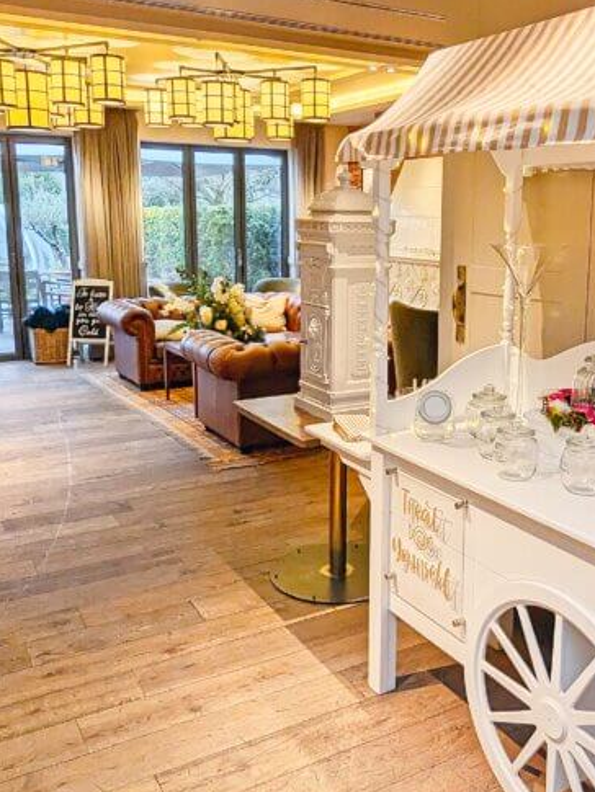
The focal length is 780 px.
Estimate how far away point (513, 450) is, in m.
2.15
